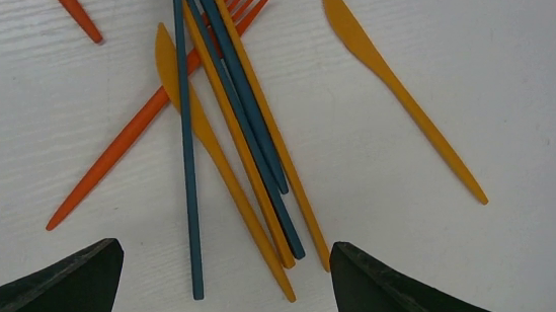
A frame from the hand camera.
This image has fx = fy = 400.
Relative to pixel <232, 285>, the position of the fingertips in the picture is higher.
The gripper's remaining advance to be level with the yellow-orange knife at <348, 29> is 14.1 cm.
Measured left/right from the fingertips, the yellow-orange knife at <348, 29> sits 6.8 cm to the right.
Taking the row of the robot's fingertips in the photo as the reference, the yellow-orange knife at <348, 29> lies above it.
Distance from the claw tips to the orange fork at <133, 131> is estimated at 10.0 cm.
